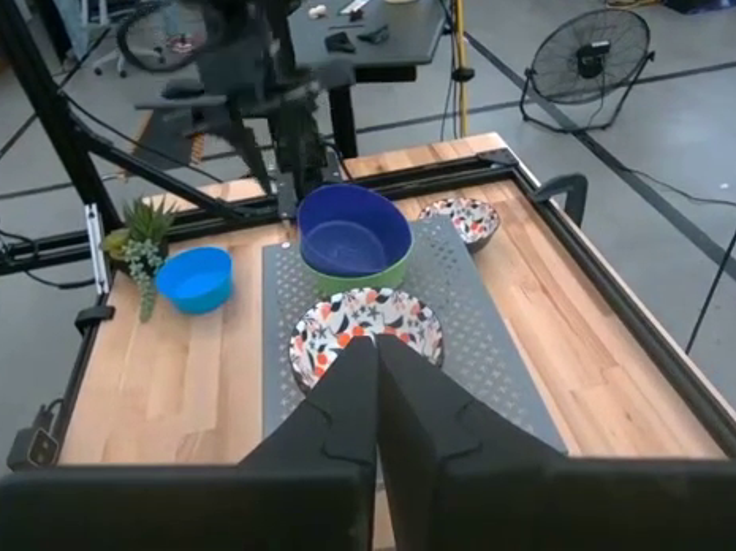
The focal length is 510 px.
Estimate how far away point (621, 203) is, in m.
2.21
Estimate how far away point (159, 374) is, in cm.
70.1
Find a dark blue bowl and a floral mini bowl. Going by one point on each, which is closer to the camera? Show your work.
Dark blue bowl: pixel (353, 225), depth ~ 57.1 cm
Floral mini bowl: pixel (360, 312), depth ~ 43.4 cm
Comparison: 43.4 < 57.1
Closer to the camera: floral mini bowl
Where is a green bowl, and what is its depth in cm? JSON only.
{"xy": [333, 284], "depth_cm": 48.5}
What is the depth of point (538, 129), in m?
2.80
